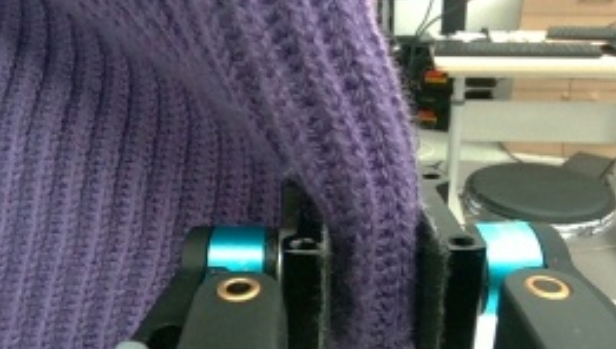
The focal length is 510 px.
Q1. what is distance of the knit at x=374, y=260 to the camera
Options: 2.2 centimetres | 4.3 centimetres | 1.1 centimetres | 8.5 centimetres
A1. 8.5 centimetres

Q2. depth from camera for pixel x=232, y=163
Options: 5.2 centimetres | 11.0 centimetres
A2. 11.0 centimetres

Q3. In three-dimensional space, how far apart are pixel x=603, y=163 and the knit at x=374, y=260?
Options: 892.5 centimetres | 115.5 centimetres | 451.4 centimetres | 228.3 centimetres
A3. 228.3 centimetres

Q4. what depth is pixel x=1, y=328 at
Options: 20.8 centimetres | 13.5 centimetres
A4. 13.5 centimetres

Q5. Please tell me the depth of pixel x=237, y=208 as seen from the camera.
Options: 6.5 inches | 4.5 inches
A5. 4.5 inches

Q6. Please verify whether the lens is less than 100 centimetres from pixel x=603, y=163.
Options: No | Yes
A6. No

